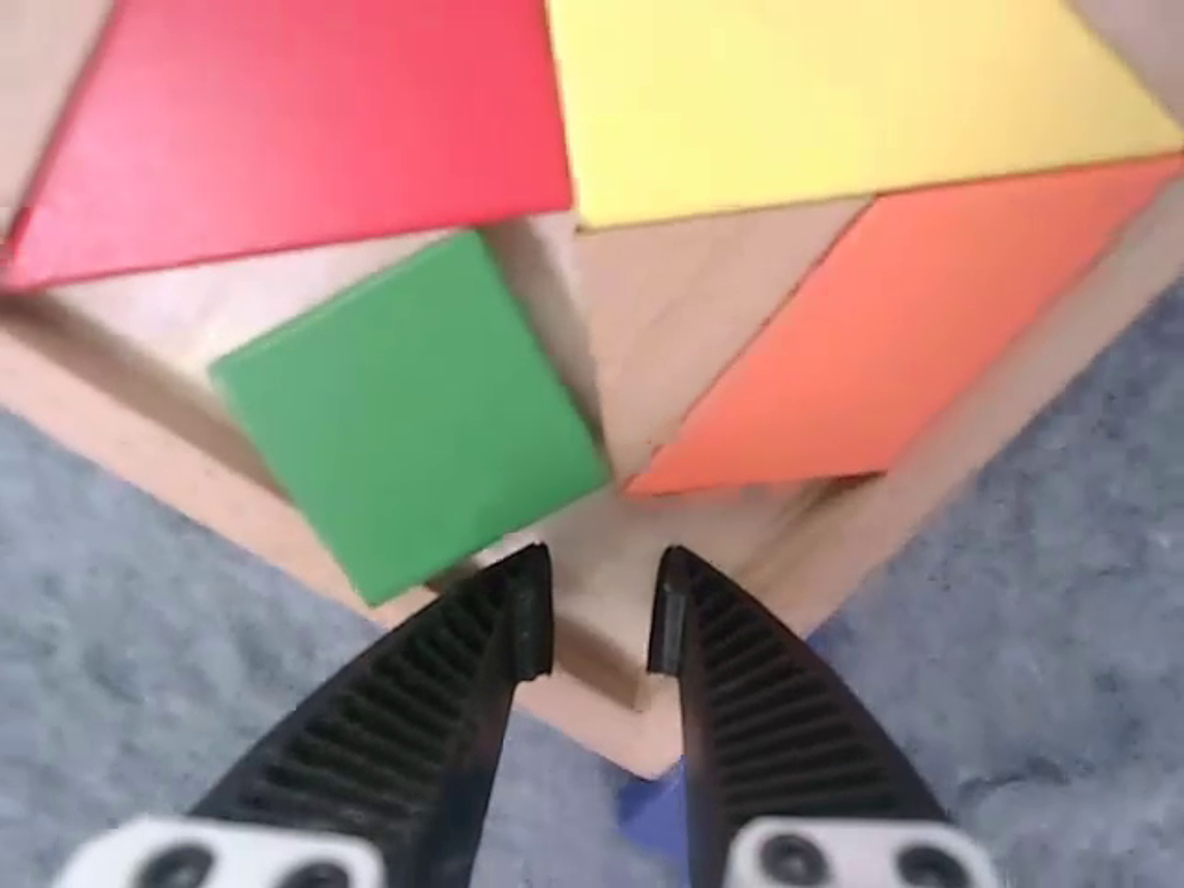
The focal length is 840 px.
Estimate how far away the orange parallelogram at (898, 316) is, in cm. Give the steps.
Actual span ≈ 2.7 cm
Edges: (830, 247), (967, 386)
Span in the image = √((967 - 830)² + (386 - 247)²) = 195 px
Distance from the camera = focal length · actual span / span in the image = 840 · 2.7 / 195 = 11.6 cm
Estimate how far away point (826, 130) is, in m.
0.103
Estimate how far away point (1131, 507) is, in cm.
13.0
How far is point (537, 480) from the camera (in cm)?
11.9
